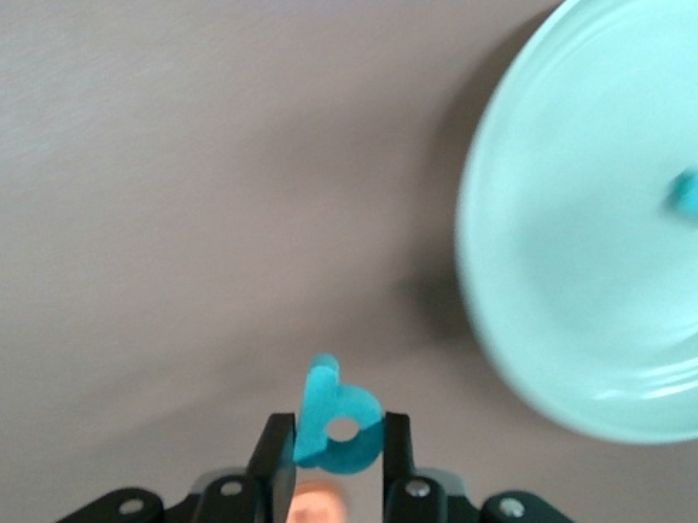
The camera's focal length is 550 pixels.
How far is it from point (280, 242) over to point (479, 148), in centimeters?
8.5

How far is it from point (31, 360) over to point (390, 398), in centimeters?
14.7

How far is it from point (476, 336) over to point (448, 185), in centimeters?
6.8

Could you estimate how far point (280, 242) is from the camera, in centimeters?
21.9

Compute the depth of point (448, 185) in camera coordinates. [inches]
8.5

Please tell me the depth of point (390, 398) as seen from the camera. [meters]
0.243

